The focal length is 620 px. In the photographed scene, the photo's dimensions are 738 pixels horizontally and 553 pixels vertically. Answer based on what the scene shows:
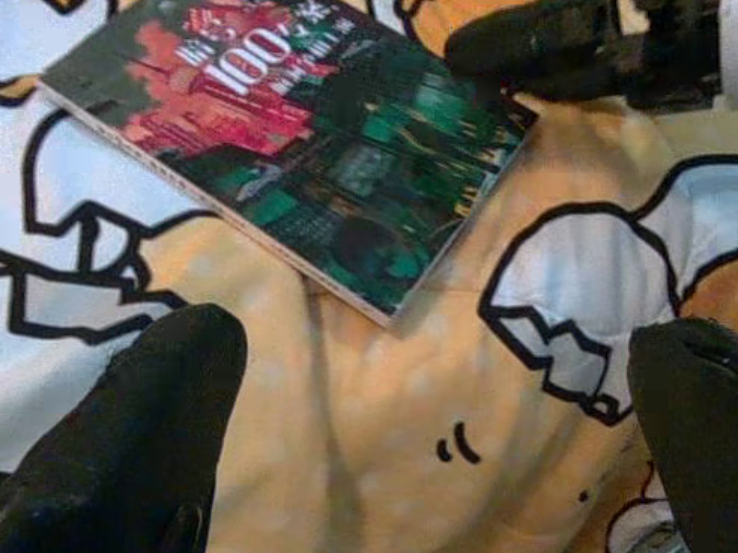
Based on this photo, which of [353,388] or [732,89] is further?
[353,388]

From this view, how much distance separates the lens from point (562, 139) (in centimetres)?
31.1

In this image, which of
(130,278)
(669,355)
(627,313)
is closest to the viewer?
(669,355)

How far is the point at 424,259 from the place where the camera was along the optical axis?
0.27 meters

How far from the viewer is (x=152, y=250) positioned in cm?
25.8

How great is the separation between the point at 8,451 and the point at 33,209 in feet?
0.33

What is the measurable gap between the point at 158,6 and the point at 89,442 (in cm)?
30.4

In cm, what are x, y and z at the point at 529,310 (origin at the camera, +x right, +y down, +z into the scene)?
(7.5, 1.6, 28.1)

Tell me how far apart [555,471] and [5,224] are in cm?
30.0

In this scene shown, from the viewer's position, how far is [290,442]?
25.0 centimetres

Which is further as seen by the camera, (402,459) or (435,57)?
(435,57)

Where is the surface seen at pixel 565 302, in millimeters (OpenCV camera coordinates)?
(93, 13, 285)

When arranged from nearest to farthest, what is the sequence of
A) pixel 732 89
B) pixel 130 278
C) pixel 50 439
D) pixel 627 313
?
1. pixel 50 439
2. pixel 732 89
3. pixel 130 278
4. pixel 627 313

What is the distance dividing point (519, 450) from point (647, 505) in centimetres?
27.0

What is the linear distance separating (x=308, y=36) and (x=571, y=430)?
0.25 metres

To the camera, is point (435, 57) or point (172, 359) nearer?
point (172, 359)

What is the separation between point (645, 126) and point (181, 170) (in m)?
0.24

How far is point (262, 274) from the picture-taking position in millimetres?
263

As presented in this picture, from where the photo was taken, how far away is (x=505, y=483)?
0.31 metres

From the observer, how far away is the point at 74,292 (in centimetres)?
24.4

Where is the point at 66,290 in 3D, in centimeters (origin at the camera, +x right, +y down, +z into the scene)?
(-11.9, 0.6, 24.4)

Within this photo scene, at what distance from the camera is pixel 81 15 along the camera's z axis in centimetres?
34.5

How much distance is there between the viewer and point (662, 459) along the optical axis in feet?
0.29
